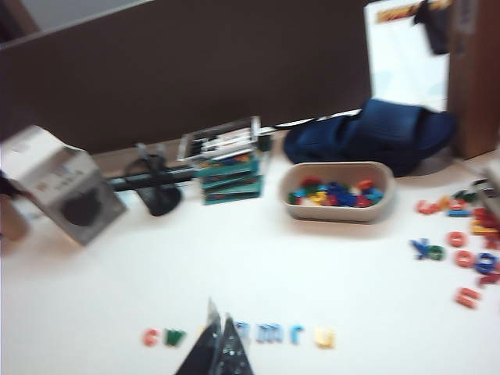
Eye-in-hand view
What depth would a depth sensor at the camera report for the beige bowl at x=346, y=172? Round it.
63 centimeters
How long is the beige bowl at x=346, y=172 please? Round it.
19 centimeters
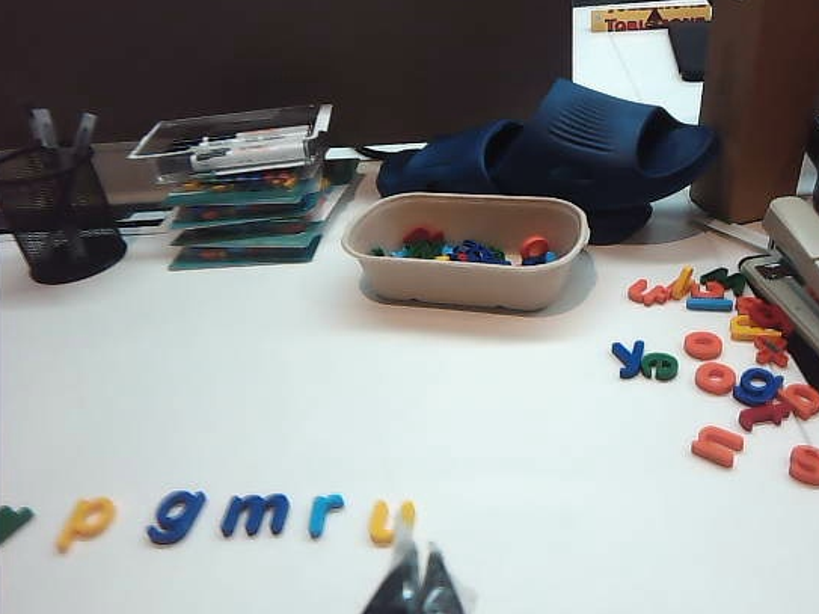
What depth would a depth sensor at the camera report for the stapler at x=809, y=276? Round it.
46 centimeters
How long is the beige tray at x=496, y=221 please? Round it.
18 centimeters
